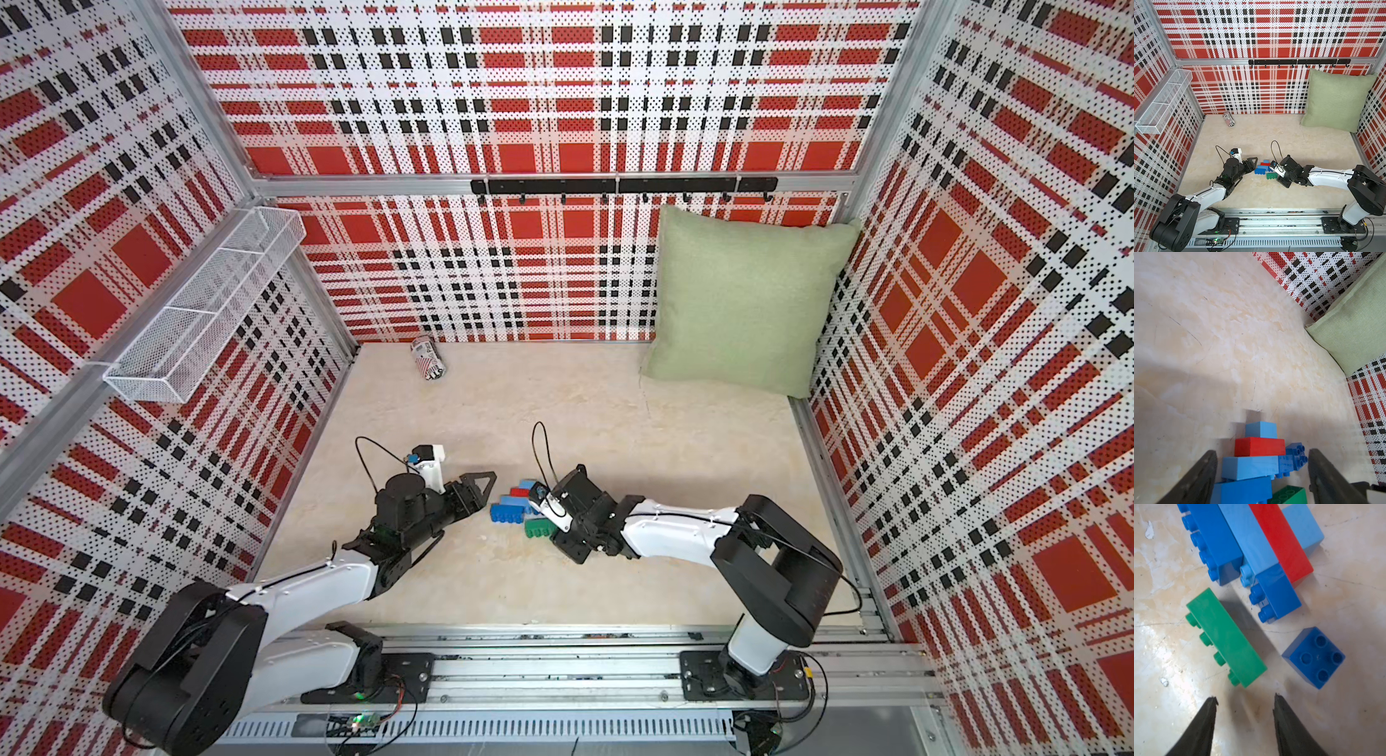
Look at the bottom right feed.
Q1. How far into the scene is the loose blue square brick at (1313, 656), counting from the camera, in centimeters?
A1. I'd estimate 11.3 cm.

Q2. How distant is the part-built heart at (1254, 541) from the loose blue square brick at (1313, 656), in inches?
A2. roughly 3.6 in

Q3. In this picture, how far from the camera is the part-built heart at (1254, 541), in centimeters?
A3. The camera is 10.1 cm from the part-built heart at (1254, 541).

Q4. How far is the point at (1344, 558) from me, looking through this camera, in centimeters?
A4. It's 14.5 cm away.

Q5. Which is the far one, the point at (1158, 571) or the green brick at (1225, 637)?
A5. My answer is the point at (1158, 571).

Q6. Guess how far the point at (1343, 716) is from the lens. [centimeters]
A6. Maybe 13.2 cm.

